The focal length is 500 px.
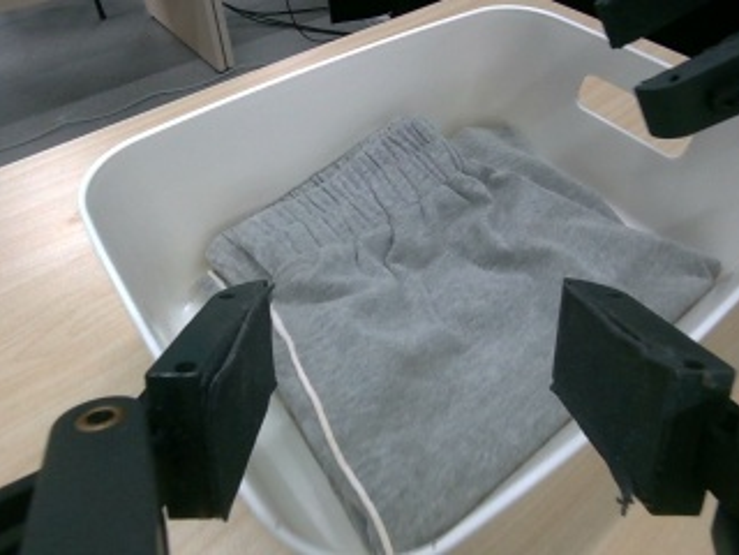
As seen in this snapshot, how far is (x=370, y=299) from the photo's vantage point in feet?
0.793

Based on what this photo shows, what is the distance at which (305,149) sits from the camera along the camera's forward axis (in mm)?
279

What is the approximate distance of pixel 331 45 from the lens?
0.470 meters

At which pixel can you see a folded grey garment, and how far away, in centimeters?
(442, 287), 26.1 centimeters

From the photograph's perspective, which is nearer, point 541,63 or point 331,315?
point 331,315

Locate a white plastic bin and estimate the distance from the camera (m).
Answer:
(165, 151), 0.230 m

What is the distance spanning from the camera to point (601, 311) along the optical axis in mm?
84

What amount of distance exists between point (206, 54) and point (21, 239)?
1707 mm

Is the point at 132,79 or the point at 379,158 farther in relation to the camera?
the point at 132,79

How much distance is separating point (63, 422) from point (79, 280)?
25.9cm

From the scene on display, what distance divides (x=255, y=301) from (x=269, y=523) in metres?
0.051

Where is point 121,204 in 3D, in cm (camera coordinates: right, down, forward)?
(-10.7, -3.2, 21.8)

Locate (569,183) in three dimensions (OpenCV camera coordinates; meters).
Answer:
(0.125, -0.059, 0.312)

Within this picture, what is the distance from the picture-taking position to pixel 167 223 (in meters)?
0.248

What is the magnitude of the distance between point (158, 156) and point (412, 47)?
0.154 m

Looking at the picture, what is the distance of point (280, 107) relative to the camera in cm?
25.7

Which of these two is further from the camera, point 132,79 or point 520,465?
point 132,79

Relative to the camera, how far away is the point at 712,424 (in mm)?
68

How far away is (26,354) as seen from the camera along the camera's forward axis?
25.9 cm
